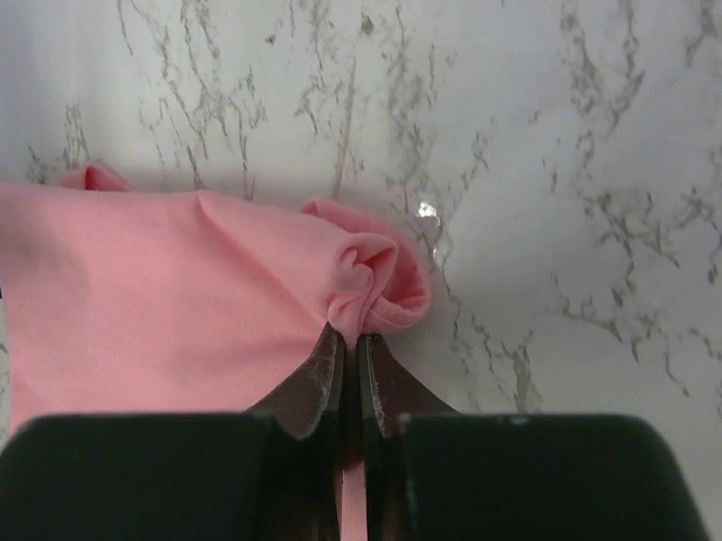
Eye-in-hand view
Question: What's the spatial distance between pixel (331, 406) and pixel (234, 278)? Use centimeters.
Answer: I'd say 9.2 centimeters.

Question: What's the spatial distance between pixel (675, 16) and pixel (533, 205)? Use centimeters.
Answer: I'd say 5.2 centimeters.

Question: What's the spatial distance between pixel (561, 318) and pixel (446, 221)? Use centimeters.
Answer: I'd say 4.3 centimeters.

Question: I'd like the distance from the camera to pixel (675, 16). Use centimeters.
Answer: Around 10.0 centimeters.

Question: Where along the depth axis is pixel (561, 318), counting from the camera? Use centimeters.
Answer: Maybe 12.4 centimeters.

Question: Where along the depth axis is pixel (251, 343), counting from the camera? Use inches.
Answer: Pixel (251, 343) sits about 6.5 inches away.

